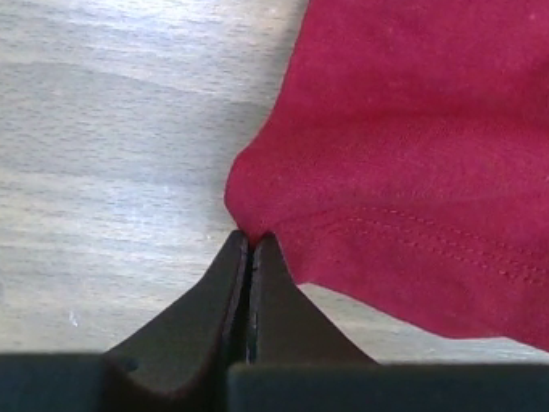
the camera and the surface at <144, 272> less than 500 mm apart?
Yes.
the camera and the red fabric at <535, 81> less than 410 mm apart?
Yes.
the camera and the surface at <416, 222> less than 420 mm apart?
Yes.
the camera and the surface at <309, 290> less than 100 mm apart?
No.
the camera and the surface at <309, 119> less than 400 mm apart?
Yes.
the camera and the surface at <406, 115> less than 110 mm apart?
No.
